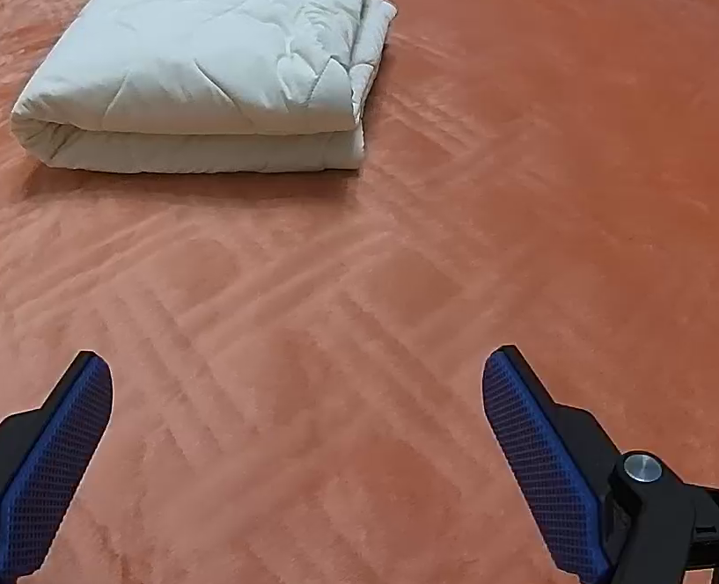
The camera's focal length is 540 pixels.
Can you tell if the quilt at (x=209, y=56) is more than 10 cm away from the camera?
yes
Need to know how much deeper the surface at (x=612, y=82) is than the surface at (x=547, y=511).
I'd say 40.1 cm.
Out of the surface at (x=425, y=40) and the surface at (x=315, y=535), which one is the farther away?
The surface at (x=425, y=40).
